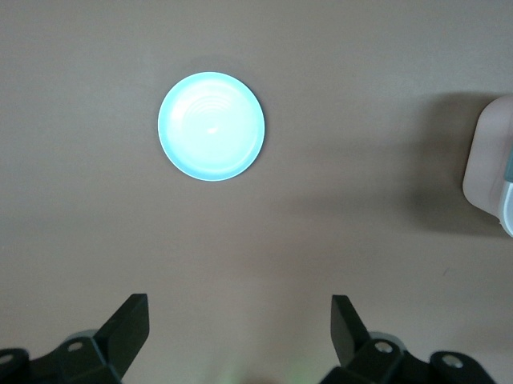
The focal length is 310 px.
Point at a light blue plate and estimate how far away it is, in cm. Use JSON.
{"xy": [211, 116], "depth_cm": 54.2}
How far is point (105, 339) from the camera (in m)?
0.11
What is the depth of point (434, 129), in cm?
54.5
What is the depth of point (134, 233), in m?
0.60
